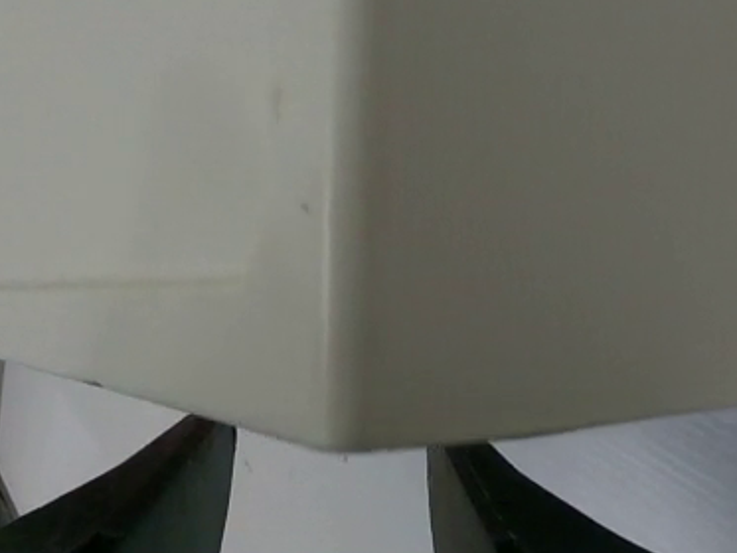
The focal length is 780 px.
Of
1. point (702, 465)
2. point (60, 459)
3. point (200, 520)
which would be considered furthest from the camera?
point (60, 459)

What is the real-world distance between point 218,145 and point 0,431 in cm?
75.8

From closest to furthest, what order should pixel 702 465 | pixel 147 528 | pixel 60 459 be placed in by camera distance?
pixel 147 528, pixel 702 465, pixel 60 459

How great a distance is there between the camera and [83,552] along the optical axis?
75 mm

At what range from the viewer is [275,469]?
34.3 centimetres

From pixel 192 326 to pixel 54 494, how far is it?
593mm

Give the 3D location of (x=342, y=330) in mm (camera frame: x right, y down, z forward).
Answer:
(-2, 4, 51)

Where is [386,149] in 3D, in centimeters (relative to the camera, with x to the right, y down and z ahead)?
(0.1, -0.8, 5.2)

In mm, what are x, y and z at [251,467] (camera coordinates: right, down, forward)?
(-55, 89, 358)

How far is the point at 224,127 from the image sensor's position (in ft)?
0.209

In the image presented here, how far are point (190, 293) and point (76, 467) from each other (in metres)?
0.541

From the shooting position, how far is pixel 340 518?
11.99 inches

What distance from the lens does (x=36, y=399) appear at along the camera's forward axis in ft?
2.081

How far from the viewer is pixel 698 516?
191mm

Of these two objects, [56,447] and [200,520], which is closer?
[200,520]

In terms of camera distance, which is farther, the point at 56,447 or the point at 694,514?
the point at 56,447

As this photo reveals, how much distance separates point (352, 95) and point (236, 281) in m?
0.018

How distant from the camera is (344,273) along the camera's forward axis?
0.051 metres

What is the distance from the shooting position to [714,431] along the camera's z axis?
190 mm

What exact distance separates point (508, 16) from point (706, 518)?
0.561ft

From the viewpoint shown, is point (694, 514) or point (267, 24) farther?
point (694, 514)

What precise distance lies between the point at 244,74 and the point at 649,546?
185 mm

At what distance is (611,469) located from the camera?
211mm
